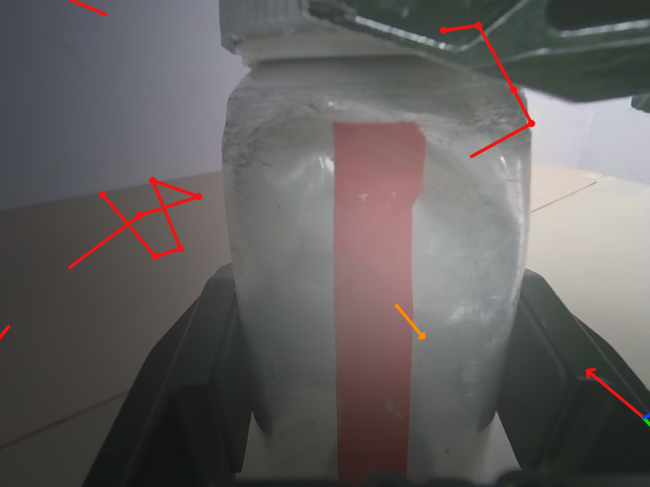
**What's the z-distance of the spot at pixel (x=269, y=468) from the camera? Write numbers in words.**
Seventy-four millimetres

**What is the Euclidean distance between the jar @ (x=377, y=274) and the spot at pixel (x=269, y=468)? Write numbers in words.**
Forty-four millimetres

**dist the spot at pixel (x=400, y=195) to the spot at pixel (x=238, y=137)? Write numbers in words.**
Twenty-six millimetres

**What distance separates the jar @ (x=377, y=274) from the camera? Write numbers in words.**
Fifty-eight millimetres

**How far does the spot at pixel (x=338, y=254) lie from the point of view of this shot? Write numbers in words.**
Fifty-eight millimetres

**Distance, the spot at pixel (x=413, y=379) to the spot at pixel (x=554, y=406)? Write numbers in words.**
Twenty-two millimetres

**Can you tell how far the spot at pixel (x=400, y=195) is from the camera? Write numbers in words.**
Fifty-seven millimetres

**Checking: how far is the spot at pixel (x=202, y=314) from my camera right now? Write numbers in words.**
Sixty-eight millimetres

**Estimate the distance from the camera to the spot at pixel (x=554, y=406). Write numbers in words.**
Sixty millimetres

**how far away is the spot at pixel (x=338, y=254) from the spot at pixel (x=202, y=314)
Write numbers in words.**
Twenty-seven millimetres

